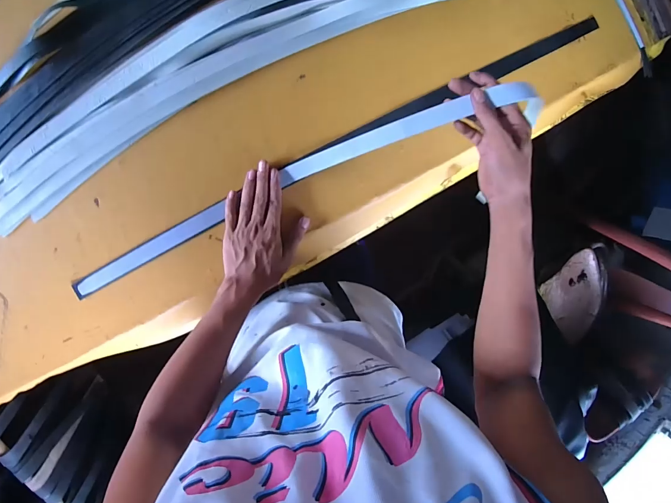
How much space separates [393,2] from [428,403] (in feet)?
1.739

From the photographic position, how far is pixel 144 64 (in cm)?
41.6

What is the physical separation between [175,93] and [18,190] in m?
0.306

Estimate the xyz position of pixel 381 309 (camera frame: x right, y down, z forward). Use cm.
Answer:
(7.2, 8.9, 55.9)

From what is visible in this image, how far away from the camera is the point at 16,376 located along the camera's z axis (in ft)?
1.560

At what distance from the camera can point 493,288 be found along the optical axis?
402 mm

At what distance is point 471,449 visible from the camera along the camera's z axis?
0.779 feet

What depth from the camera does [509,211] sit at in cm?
36.7

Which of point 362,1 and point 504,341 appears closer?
point 504,341

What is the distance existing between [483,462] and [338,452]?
11.6 cm

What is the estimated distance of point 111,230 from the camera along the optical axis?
1.555 feet

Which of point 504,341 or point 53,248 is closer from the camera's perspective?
point 504,341

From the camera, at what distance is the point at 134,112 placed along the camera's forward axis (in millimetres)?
432

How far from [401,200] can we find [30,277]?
0.636 meters

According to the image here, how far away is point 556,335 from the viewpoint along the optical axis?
0.927 meters

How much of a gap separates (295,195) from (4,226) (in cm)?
49.5

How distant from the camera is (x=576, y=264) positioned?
3.418ft

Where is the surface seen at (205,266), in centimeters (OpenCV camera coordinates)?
(-19.0, 2.4, 51.5)

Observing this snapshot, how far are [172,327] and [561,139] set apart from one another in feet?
5.341

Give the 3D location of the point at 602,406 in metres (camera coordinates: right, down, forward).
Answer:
(0.974, 0.562, 0.960)
